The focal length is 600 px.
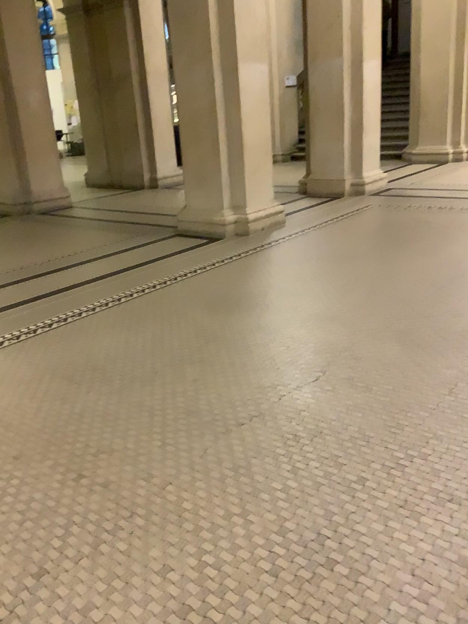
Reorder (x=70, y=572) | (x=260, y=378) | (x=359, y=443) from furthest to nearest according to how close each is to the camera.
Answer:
(x=260, y=378) → (x=359, y=443) → (x=70, y=572)

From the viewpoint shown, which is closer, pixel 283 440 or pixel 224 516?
pixel 224 516

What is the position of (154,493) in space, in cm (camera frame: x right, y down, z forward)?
(-30, 67, 222)

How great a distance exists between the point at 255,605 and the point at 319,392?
4.33 ft

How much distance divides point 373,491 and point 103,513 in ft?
3.15

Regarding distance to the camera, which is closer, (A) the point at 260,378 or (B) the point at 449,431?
(B) the point at 449,431

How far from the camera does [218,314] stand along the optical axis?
4055 mm

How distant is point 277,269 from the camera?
4.98m

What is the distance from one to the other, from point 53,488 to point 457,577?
1.44 metres

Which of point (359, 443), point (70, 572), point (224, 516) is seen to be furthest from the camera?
point (359, 443)

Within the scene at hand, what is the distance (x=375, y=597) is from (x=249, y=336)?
2066 millimetres

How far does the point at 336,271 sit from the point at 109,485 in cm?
299

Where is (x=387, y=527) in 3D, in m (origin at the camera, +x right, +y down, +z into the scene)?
(0.50, 0.70, 1.97)

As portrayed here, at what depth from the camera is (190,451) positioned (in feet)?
8.13

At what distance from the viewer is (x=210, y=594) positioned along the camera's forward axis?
1.75 m

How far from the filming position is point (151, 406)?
2.88 m

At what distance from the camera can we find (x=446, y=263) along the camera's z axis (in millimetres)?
4779

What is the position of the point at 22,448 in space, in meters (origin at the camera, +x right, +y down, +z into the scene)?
(-0.91, 0.59, 2.57)

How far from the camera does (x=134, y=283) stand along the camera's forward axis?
491 cm

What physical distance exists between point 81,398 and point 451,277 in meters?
2.86

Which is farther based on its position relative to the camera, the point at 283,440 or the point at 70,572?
the point at 283,440

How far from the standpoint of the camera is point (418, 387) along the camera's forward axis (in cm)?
287

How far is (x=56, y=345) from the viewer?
3.72 meters
